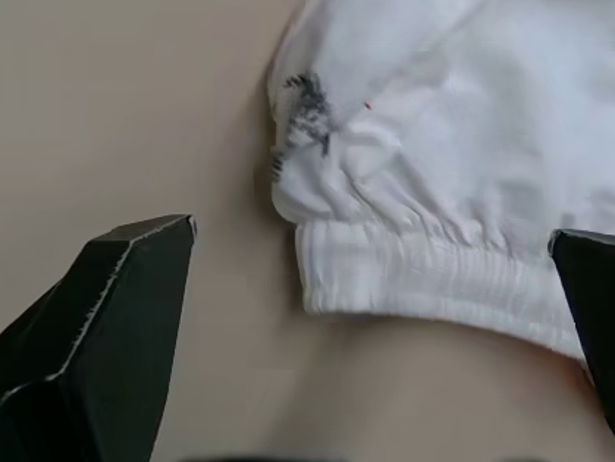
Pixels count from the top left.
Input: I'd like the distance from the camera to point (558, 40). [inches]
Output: ~7.2 inches
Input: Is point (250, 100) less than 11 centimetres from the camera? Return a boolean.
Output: false
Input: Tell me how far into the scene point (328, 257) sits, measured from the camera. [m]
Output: ~0.141 metres
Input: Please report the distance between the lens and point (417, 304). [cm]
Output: ~14.5 centimetres
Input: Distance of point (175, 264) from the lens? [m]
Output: ~0.095 metres
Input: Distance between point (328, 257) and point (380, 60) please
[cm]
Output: ~4.9 centimetres
